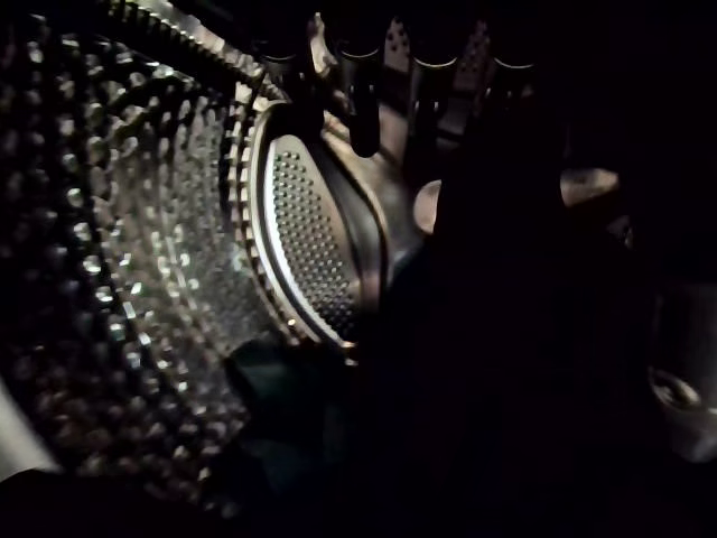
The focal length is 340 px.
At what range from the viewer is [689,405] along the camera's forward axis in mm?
65

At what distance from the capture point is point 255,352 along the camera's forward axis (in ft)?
0.382

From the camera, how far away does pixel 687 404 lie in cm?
6.5

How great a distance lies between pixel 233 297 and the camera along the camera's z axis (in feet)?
0.366

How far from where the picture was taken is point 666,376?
6.9cm

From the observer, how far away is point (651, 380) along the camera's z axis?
71 mm

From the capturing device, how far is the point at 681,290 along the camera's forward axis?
0.063 m

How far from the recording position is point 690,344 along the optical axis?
0.220 feet

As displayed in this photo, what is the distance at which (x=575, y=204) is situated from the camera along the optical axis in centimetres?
9.7
